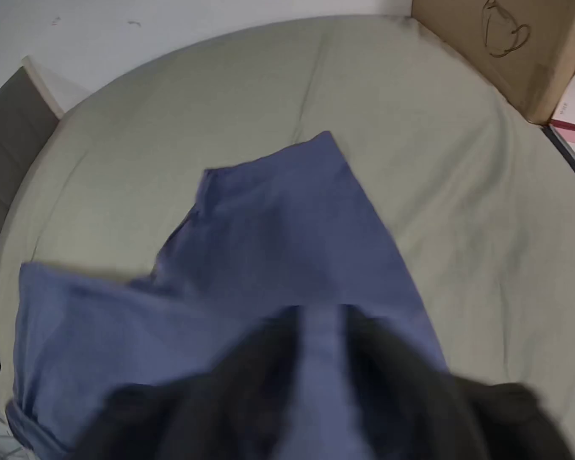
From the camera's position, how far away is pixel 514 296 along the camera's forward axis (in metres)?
0.144

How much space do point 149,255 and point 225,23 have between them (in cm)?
75.0

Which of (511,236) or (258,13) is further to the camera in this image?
(258,13)

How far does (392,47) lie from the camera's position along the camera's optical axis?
36.7 centimetres

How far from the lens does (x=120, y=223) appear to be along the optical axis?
26.9 cm

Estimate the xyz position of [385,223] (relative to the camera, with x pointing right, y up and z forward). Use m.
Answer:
(0.087, 0.005, 0.202)

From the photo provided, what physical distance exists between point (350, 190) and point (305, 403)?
0.612 ft

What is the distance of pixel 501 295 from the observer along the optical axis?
0.486ft

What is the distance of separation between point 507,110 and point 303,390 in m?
0.464

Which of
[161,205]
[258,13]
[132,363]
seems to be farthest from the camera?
[258,13]

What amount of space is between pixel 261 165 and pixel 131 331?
8.57 inches

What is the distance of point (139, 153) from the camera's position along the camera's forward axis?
1.086 feet

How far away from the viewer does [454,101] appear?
264mm

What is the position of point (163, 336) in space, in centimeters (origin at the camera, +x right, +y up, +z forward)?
(-10.8, -9.2, 18.0)

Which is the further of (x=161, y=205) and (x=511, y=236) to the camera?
(x=161, y=205)

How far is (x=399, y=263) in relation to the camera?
181 mm

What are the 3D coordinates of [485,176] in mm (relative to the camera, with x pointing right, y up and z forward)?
(217, 55, 199)

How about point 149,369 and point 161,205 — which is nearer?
point 149,369

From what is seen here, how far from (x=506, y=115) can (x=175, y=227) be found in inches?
19.16

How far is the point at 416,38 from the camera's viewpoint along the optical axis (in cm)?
38.8

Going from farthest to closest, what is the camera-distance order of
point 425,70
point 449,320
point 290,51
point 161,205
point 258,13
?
point 258,13 → point 290,51 → point 425,70 → point 161,205 → point 449,320

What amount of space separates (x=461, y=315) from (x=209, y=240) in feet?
0.757

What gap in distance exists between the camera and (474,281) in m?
0.161
